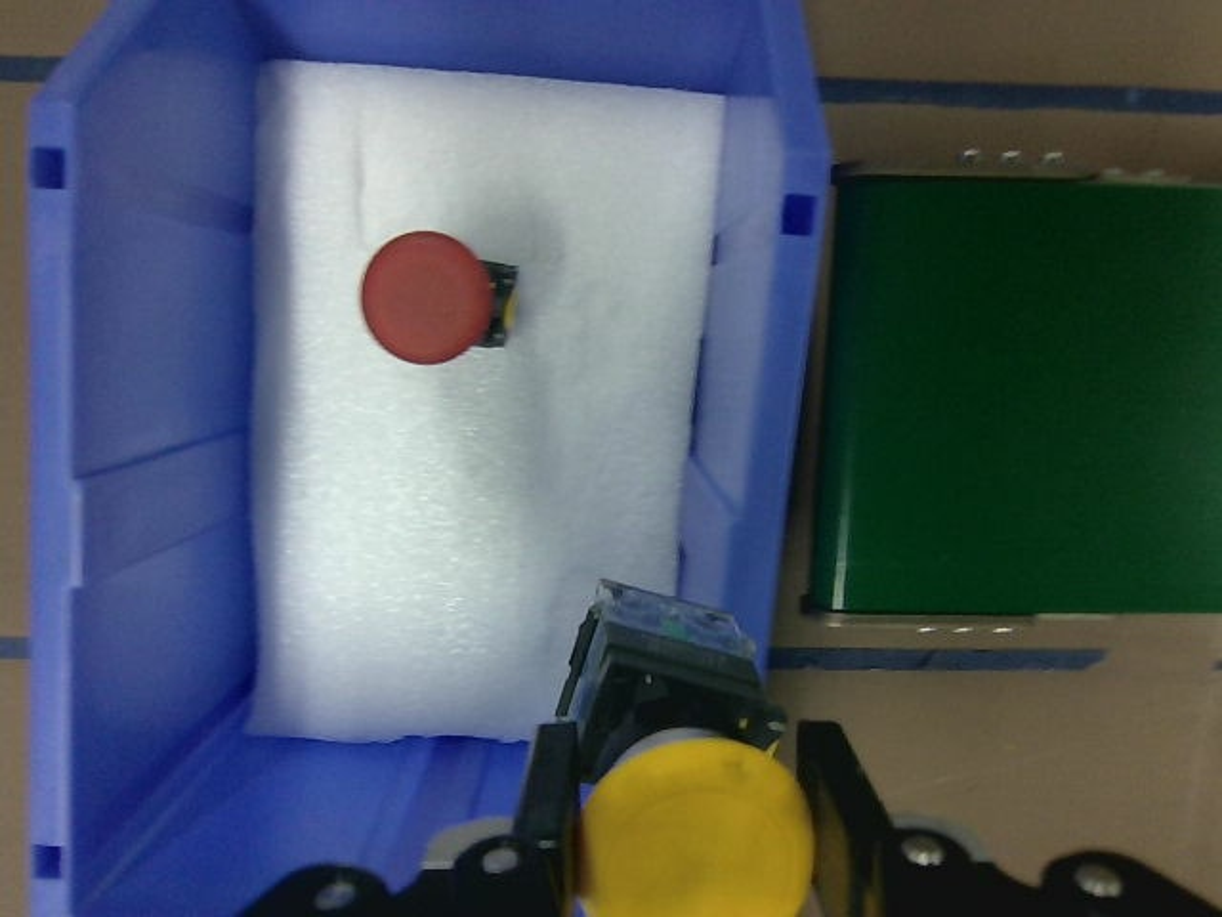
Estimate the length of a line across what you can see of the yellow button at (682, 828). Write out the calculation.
Actual size: about 3.5 cm
Endpoints: (581, 828), (810, 828)
Size in the image = 810 - 581 = 229 px
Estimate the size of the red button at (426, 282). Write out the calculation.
Actual size: about 4.1 cm
Endpoints: (426, 232), (426, 363)
Size in the image = 363 - 232 = 131 px
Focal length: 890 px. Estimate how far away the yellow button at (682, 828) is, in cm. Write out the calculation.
Depth = focal length * actual size / size in the image = 890 * 3.5 / 229 = 13.6 cm
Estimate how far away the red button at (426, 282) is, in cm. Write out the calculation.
Depth = focal length * actual size / size in the image = 890 * 4.1 / 131 = 27.9 cm
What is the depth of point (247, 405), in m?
0.33
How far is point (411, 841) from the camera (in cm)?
30.4
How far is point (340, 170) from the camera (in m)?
0.32
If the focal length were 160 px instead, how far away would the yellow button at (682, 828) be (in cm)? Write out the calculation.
Depth = focal length * actual size / size in the image = 160 * 3.5 / 229 = 2.4 cm
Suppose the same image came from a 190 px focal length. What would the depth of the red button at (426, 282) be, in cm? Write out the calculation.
Depth = focal length * actual size / size in the image = 190 * 4.1 / 131 = 5.9 cm
